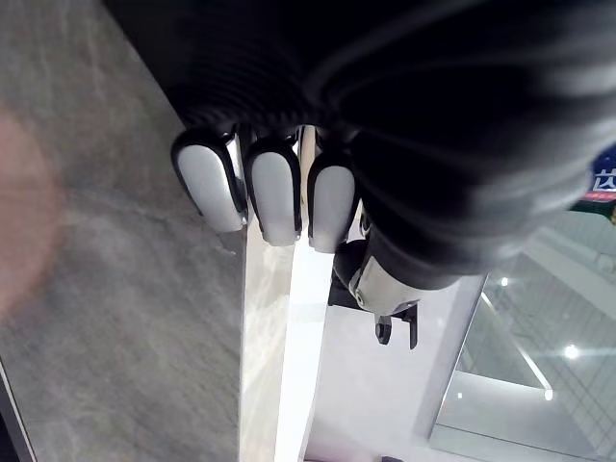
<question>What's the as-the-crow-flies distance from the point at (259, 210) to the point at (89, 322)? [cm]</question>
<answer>11 centimeters.</answer>
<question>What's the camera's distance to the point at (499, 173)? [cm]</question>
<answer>6 centimeters.</answer>
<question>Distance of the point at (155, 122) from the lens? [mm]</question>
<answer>99 millimeters.</answer>
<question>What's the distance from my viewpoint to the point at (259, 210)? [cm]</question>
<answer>10 centimeters.</answer>
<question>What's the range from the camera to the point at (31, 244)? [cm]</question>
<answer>12 centimeters.</answer>
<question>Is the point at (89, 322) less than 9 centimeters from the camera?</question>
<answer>No.</answer>
